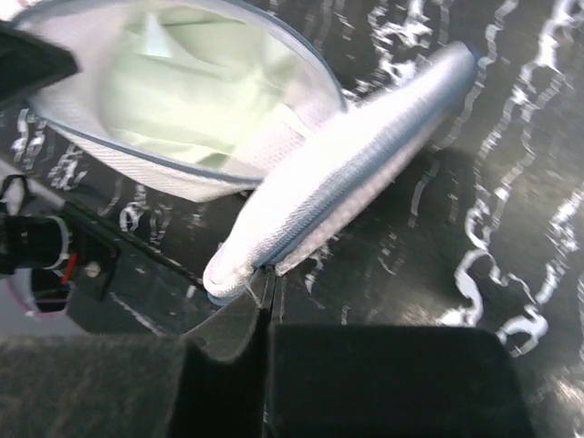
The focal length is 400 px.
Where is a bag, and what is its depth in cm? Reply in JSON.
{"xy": [202, 91], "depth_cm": 28.8}
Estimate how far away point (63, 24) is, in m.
0.231
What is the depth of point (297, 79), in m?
0.280
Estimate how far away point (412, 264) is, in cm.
30.3
